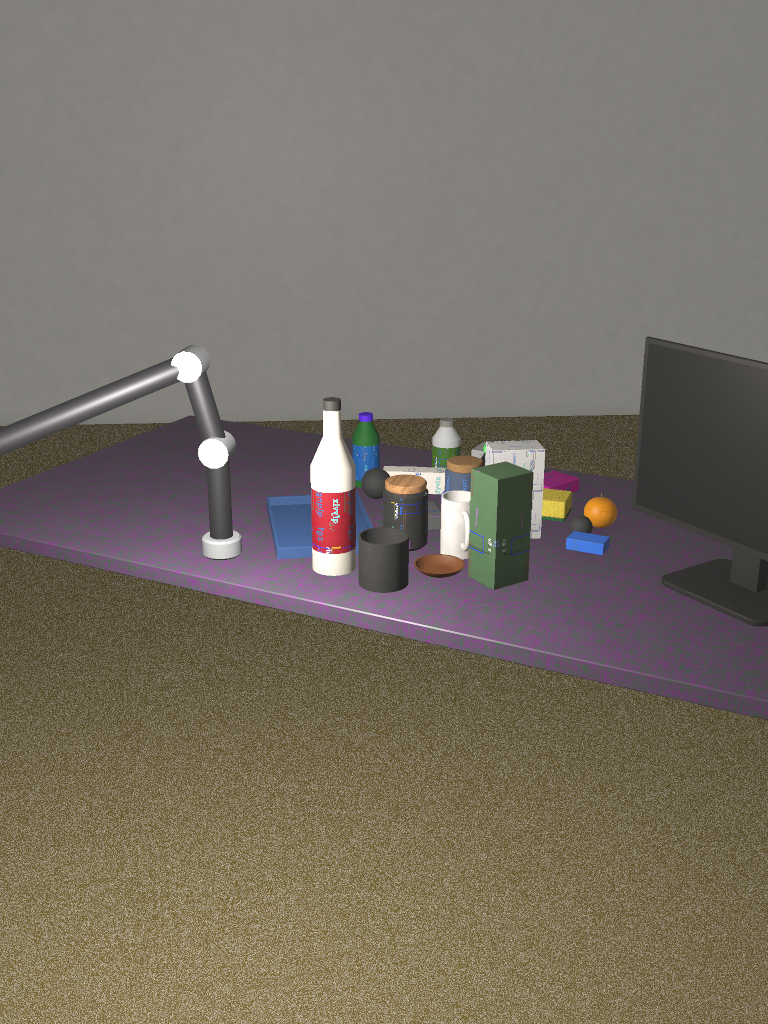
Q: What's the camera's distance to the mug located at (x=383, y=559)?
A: ~1.86 meters
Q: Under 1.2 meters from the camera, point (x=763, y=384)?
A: nope
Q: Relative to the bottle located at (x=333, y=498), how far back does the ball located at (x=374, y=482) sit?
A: ~0.39 meters
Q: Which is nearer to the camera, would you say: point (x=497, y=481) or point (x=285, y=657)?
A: point (x=497, y=481)
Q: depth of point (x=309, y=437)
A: ~2.74 meters
